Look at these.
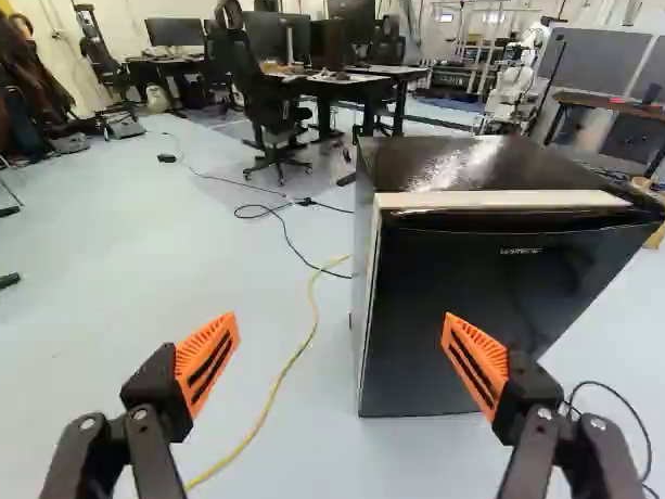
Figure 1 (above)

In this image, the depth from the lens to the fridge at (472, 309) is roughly 1.7 feet.
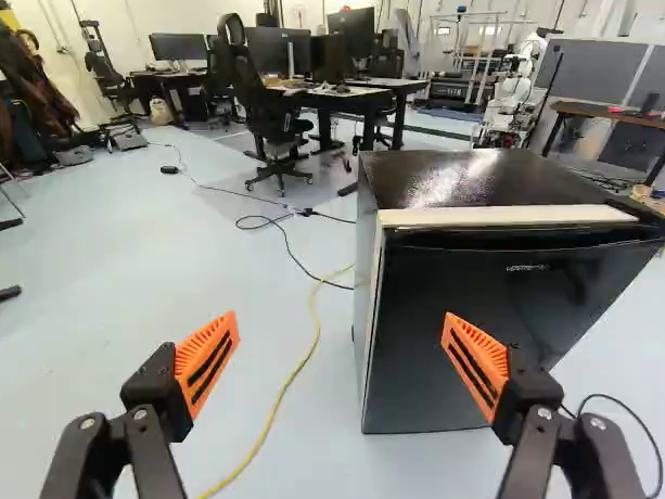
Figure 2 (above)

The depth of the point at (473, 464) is 2.4 feet.
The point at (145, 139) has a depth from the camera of 12.7 feet.
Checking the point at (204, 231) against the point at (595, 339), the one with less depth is the point at (595, 339).
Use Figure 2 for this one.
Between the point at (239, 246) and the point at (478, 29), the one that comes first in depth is the point at (239, 246).
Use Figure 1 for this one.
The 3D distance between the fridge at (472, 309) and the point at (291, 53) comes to 9.1 feet.
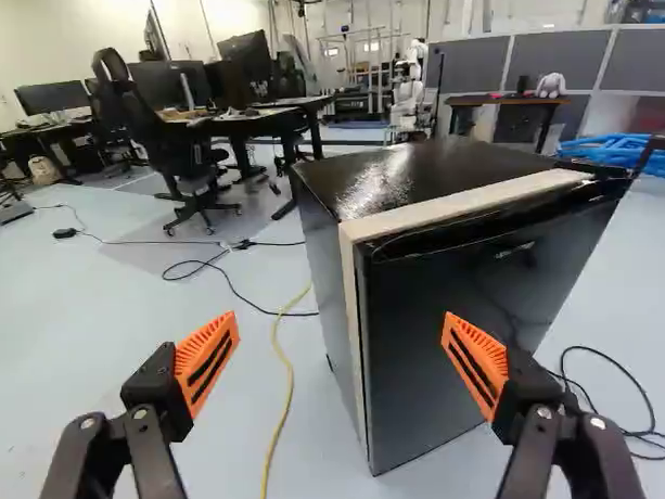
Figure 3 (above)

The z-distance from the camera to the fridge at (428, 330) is 1.3 feet.
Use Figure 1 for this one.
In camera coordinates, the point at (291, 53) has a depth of 8.0 feet.
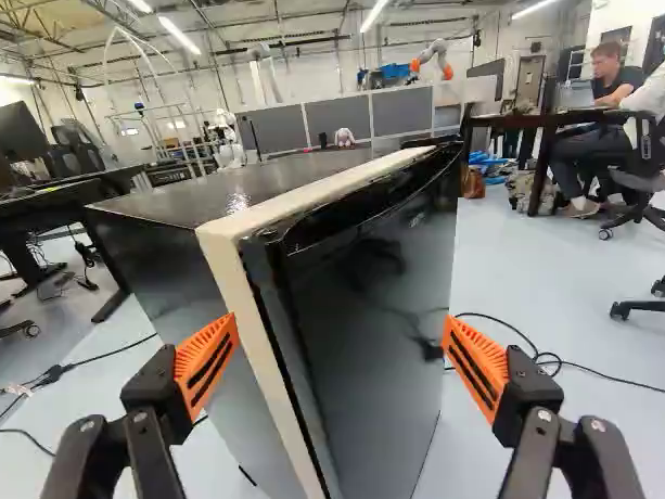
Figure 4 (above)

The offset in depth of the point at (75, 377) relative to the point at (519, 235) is -2.4 feet.
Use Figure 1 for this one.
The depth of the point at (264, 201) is 6.9 feet.
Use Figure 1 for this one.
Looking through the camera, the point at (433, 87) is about 17.3 feet away.
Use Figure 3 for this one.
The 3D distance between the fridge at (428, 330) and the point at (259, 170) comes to 11.3 feet.
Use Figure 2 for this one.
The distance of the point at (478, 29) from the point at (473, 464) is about 23.5 feet.
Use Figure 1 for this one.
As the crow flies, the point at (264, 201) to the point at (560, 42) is 10.0 feet.
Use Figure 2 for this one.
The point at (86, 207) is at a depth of 7.5 feet.
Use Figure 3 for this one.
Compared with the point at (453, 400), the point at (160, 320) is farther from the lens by 2.4 feet.
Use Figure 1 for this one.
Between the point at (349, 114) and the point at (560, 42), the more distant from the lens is the point at (349, 114).
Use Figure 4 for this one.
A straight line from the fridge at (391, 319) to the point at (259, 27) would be 26.1 feet long.
